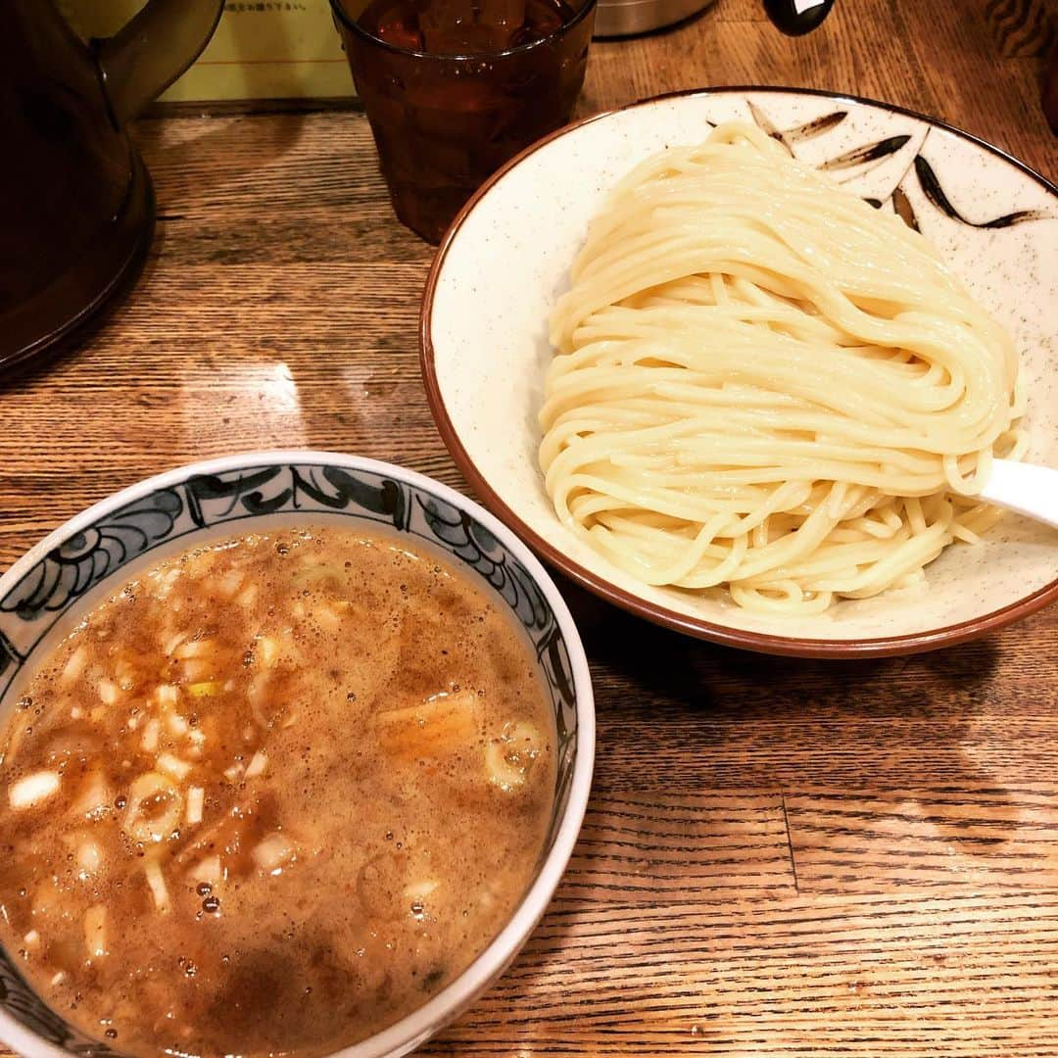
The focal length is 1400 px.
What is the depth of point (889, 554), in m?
0.435
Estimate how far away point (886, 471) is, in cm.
43.1
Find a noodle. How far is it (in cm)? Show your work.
Location: (768, 385)
Edge pixels: (591, 237), (976, 538)
Size in pixels = √((976 - 591)² + (538 - 237)²) = 489 px
True size ≈ 15.5 cm
Distance = focal length × true size / size in pixels = 1400 × 15.5 / 489 = 44.4 cm
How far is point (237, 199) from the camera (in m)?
0.564
